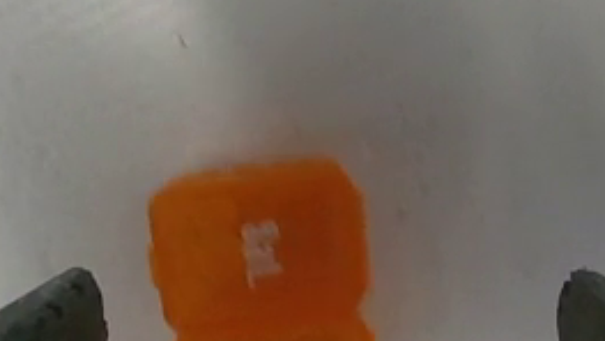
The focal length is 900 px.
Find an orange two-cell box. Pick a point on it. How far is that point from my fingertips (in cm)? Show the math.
Where the fingertips would meet: pixel (333, 290), depth ~ 14.9 cm
Orange two-cell box: pixel (258, 252), depth ~ 16.9 cm
Forward = object depth - fingertip depth = 16.9 - 14.9 = 2.0 cm
Right of the fingertips ~ -1.4 cm
Down from the fingertips ~ -0.5 cm
Total distance = sqrt(forward**2 + right**2 + down**2) = sqrt(2.0**2 + (-1.4)**2 + (-0.5)**2) = 2.5 cm
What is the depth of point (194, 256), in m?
0.168
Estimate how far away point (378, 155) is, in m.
0.189
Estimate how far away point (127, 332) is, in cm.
19.2
